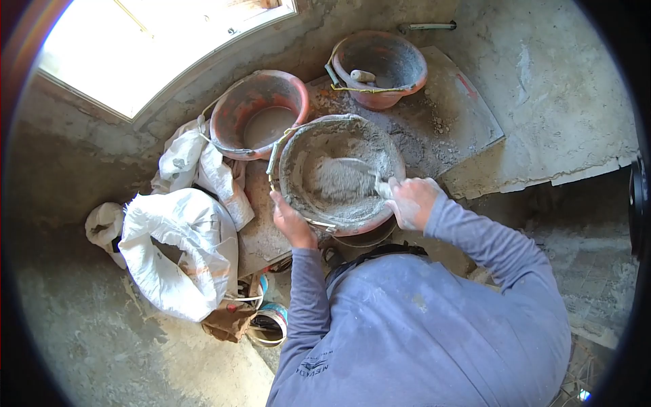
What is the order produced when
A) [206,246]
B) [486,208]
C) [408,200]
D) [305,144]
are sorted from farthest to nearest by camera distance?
[486,208] > [305,144] > [206,246] > [408,200]

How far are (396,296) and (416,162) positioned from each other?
474 millimetres

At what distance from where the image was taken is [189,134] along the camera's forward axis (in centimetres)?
50.3

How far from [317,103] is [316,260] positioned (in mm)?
542

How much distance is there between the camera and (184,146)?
19.83 inches

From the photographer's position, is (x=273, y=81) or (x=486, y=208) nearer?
(x=273, y=81)

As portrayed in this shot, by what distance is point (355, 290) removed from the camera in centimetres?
42.8

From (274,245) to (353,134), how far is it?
41.4cm

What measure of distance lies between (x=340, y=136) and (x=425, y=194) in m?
0.30

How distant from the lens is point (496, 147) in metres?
0.70

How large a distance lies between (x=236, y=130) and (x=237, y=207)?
9.97 inches

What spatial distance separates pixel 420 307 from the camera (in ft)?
0.90

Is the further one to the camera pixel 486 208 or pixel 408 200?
pixel 486 208

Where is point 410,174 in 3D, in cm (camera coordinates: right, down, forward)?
(27.9, -10.9, 64.5)

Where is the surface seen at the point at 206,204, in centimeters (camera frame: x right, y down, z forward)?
(-30.3, -0.7, 47.2)

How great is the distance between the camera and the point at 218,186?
1.913ft

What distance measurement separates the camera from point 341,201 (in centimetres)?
55.4

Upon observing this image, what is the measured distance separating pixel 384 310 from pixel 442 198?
214 millimetres

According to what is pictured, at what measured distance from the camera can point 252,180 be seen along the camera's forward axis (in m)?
0.68

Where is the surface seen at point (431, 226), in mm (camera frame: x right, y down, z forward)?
(176, 31, 316)

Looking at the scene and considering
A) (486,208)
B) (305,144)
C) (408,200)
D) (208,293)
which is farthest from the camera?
(486,208)

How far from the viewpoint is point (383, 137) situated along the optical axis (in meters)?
0.47
